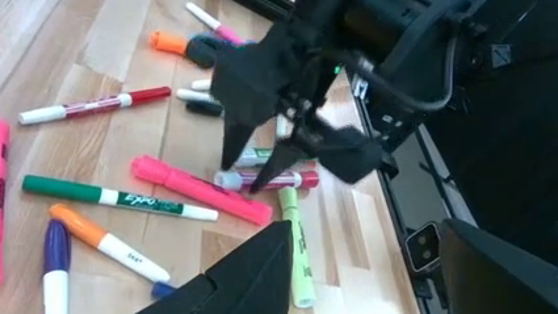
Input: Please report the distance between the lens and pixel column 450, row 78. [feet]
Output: 0.9 feet.
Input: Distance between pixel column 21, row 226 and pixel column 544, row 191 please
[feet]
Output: 7.5 feet.
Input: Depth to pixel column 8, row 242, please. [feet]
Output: 0.9 feet.
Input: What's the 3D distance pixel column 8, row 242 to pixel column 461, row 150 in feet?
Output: 8.7 feet.
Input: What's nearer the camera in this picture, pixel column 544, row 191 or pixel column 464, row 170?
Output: Pixel column 544, row 191.
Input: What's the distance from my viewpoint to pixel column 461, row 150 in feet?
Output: 8.4 feet.
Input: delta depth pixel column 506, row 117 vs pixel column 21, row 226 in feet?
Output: 6.6 feet.
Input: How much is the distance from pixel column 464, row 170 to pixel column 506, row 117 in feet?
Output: 1.3 feet.
